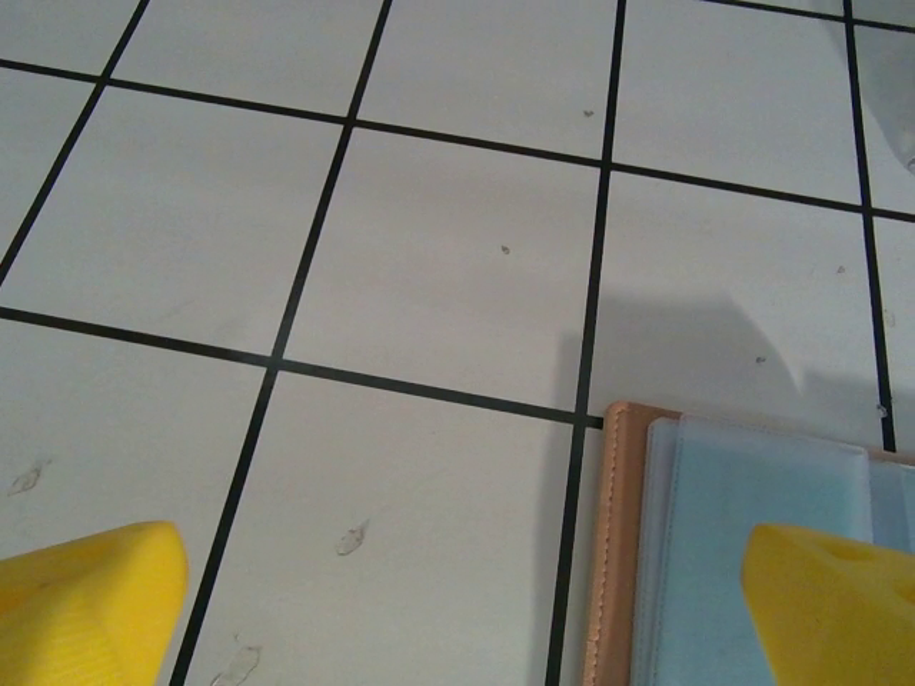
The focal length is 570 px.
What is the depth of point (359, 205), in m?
0.205
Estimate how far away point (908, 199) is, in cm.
21.4
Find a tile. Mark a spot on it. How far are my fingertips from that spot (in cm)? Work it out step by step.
Where the fingertips would meet: at (463, 552), depth ≈ 9.4 cm
Tile: at (173, 225), depth ≈ 19.9 cm
Forward = object depth − fingertip depth = 19.9 − 9.4 = 10.5 cm
Right of the fingertips ≈ -10.1 cm
Down from the fingertips ≈ -7.7 cm
Distance = √(forward² + right² + down²) = √(10.5² + (-10.1)² + (-7.7)²) = 16.5 cm
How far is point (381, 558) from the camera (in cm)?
16.3
